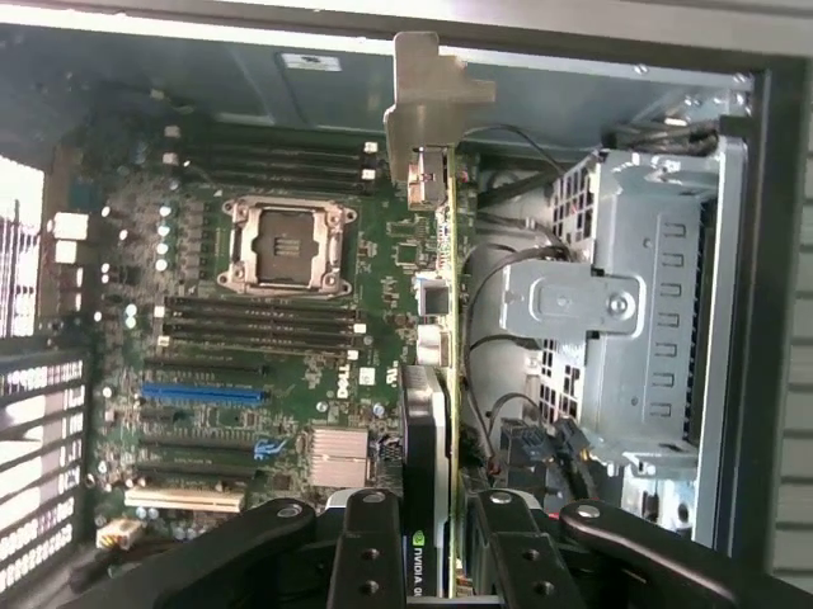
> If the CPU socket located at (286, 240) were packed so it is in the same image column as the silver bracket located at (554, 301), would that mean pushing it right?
Yes.
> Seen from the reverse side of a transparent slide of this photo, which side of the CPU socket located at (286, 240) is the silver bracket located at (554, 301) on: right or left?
Left.
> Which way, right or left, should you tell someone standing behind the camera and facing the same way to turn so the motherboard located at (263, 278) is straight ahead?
Left.
